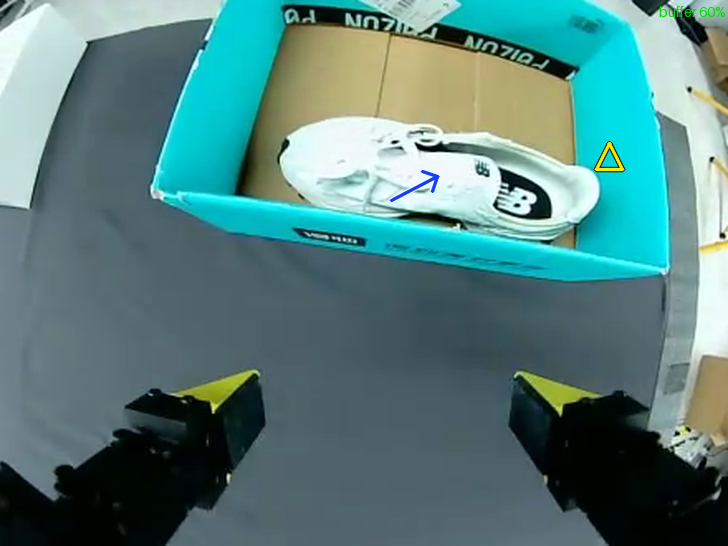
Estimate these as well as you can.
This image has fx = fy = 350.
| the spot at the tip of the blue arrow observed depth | 26.6 centimetres. |
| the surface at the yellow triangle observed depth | 29.0 centimetres. |
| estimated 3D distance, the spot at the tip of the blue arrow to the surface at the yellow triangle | 21.1 centimetres. |
